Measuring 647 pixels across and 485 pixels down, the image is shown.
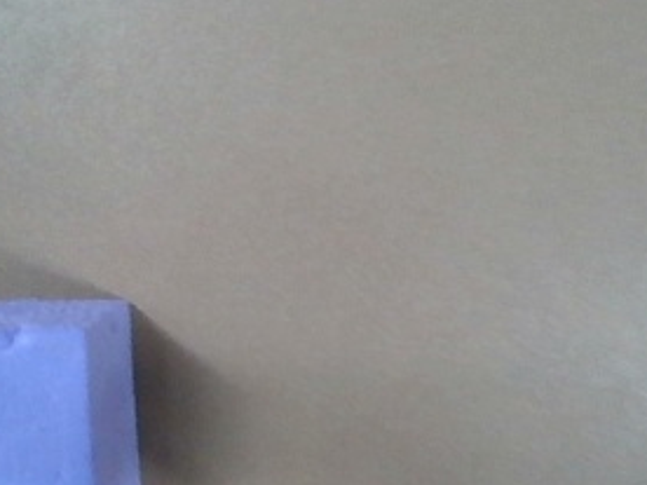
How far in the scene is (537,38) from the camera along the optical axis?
0.248 metres

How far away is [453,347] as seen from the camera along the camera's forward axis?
249mm

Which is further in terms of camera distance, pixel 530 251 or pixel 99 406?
pixel 530 251

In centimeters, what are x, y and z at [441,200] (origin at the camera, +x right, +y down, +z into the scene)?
(3.1, -1.0, 24.8)

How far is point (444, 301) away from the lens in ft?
0.815

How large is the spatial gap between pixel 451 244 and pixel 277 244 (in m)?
0.046

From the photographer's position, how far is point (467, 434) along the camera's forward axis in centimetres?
24.9

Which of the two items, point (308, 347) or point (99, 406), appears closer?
point (99, 406)

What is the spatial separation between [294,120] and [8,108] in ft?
0.251

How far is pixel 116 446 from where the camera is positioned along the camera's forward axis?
0.698 feet

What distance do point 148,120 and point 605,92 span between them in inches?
4.69

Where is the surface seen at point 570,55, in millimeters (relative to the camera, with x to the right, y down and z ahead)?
(63, -47, 248)

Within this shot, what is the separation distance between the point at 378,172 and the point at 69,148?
0.083 meters

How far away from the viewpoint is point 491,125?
0.248m

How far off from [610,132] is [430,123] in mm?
47

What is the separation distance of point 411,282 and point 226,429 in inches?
2.54

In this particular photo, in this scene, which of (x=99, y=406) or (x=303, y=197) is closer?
(x=99, y=406)

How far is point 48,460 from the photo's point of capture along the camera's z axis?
187mm

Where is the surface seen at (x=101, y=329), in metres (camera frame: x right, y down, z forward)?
(-0.051, 0.020, 0.207)

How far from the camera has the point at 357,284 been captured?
0.247m

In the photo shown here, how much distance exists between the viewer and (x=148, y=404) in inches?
9.68
